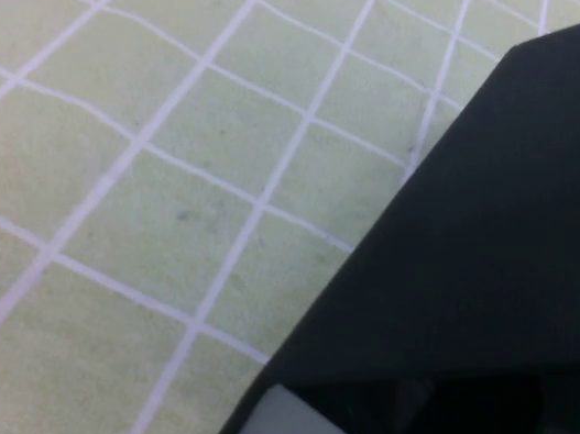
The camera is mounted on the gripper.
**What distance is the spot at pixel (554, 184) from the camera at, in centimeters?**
About 12.8 centimeters

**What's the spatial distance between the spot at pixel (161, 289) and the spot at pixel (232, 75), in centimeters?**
About 9.3 centimeters

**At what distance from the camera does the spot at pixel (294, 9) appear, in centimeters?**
About 27.2 centimeters

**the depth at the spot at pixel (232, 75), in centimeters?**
About 23.5 centimeters

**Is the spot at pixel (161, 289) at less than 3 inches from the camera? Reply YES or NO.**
NO

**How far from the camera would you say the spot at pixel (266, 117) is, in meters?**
About 0.227 meters

